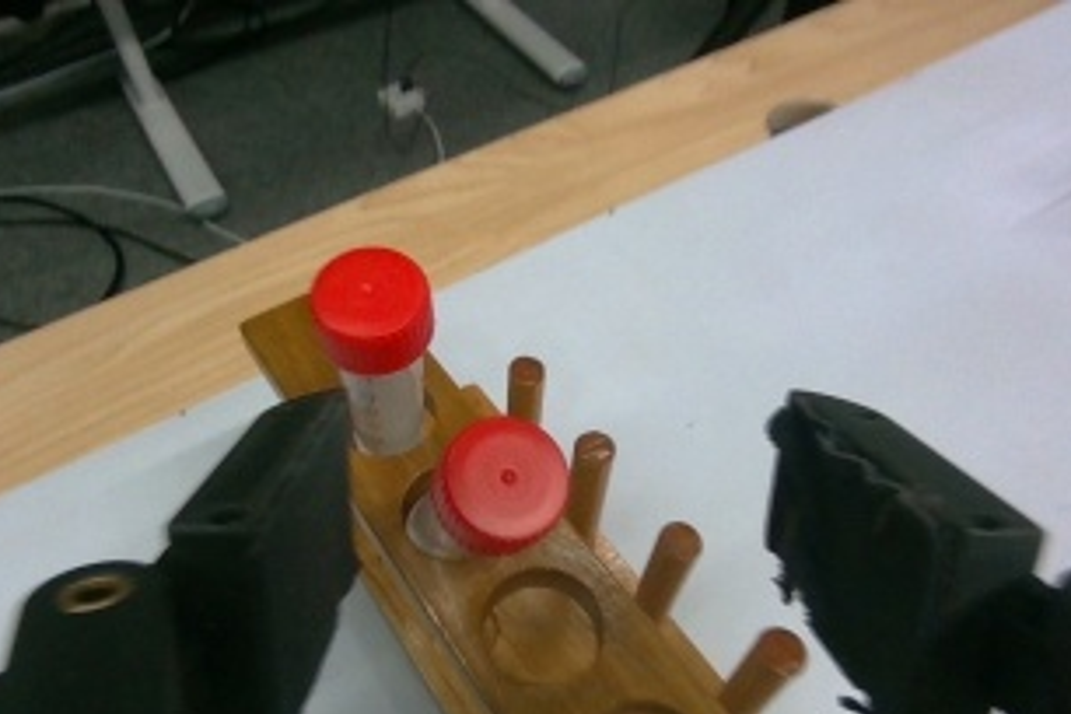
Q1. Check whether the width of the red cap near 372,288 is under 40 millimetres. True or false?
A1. True.

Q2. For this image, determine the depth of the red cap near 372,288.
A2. About 13.0 centimetres.

